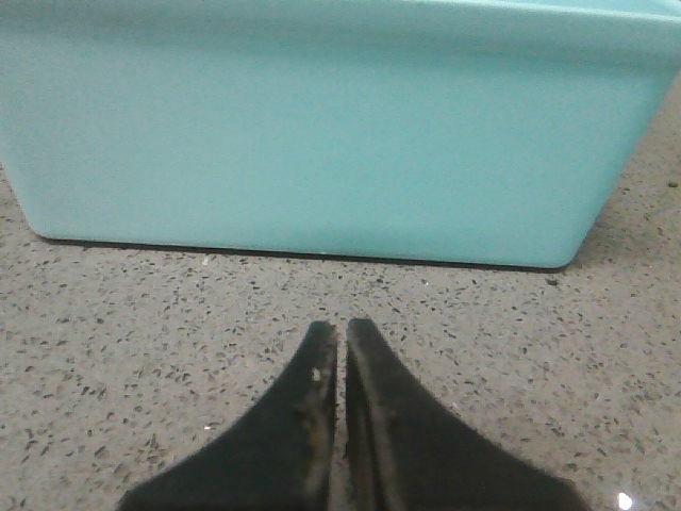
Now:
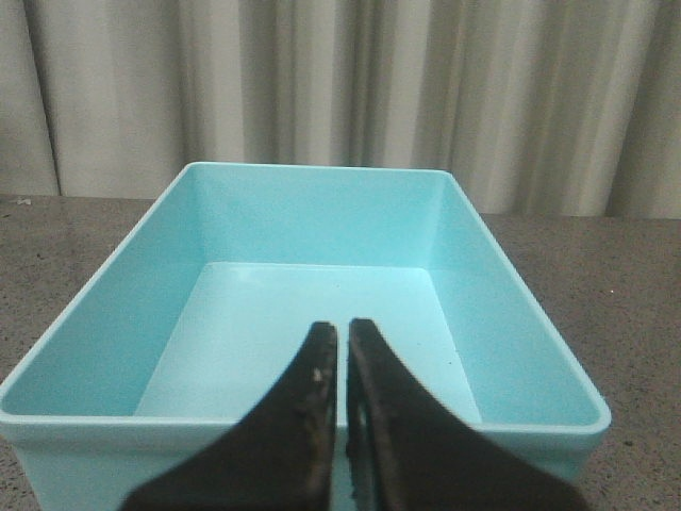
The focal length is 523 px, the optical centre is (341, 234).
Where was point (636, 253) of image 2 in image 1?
out of view
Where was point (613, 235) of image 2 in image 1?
hidden
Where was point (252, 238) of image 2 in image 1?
out of view
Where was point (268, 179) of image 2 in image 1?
out of view
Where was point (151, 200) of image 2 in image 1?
out of view
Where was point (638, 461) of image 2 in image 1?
out of view
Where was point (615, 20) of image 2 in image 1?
out of view
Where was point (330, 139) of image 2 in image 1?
out of view
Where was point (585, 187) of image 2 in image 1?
out of view
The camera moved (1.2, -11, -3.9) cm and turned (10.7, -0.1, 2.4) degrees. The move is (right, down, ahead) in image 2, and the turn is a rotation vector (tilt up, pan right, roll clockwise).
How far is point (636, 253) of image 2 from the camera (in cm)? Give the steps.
Same point in image 1: out of view, so can't triangulate
Estimated depth: about 57.6 cm
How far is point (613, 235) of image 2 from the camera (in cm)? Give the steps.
Same point in image 1: hidden, so can't triangulate
Estimated depth: about 61.9 cm
